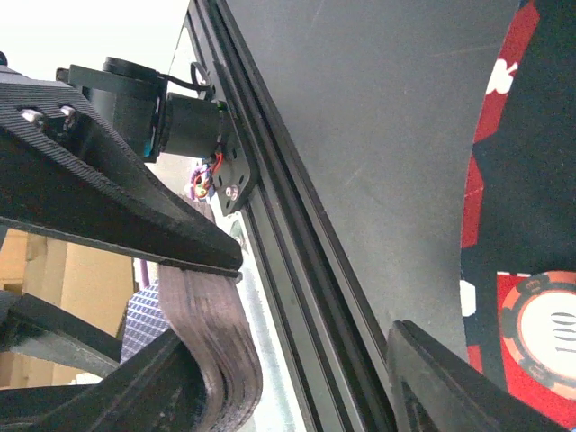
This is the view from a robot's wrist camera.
Of point x=427, y=336 and point x=450, y=224, the more distant from the viewpoint is point x=450, y=224.
Point x=411, y=396 and point x=293, y=46 sit about 11 inches from each other.
Point x=293, y=46 lies at roughly 12 inches from the camera.
Taking depth into account, point x=427, y=336 and point x=30, y=49 are 28 inches apart.
From the camera's viewpoint, the farther of point x=224, y=244 and point x=411, y=396 is point x=224, y=244.
Point x=517, y=151 appears at a camera distance of 6 inches.
From where the picture was taken, point x=30, y=49 is about 22 inches away.
